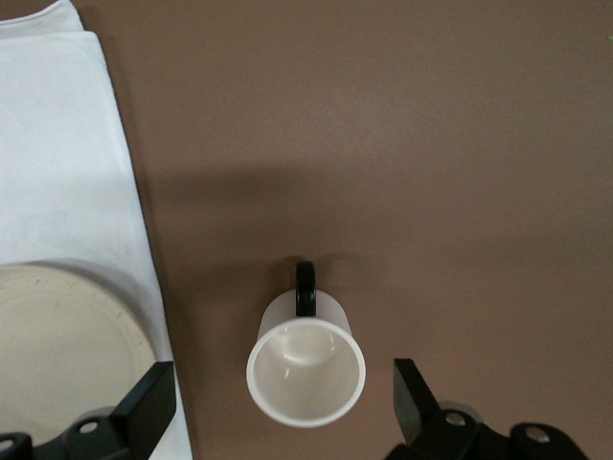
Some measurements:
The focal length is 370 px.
Prompt: To get to the cup at x=305, y=364, must the plate at x=75, y=350 move right or left in the picture? Return JSON.
Response: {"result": "right"}

Prompt: Assess: does a 30 cm forward motion of the gripper take the fingertips past the plate at x=75, y=350? Return JSON.
Response: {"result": true}

